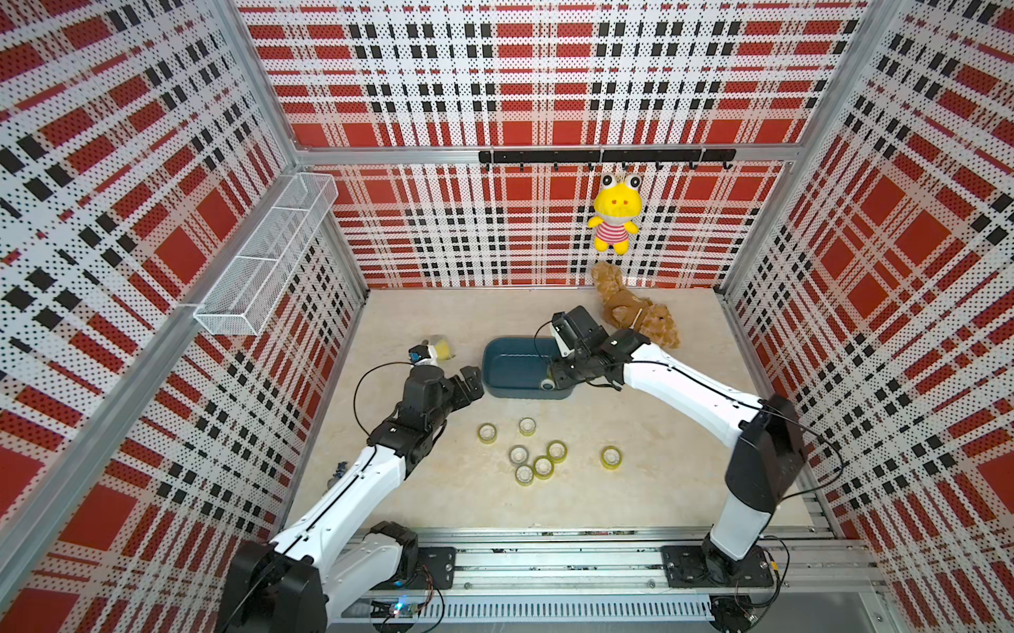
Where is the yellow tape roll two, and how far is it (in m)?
(527, 426), 0.939 m
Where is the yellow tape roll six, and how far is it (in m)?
(544, 468), 0.877 m
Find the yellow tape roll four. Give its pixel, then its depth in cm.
(556, 450), 90.4 cm
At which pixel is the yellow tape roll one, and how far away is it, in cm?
(487, 433), 92.4 cm
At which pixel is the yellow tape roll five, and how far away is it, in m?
(524, 475), 0.869 m
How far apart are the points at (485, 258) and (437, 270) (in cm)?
16.6
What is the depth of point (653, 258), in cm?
121.2
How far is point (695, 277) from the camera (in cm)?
124.9
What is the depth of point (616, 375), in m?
0.602
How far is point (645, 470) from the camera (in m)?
0.881
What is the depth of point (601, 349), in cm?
60.1
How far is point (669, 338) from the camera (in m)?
1.018
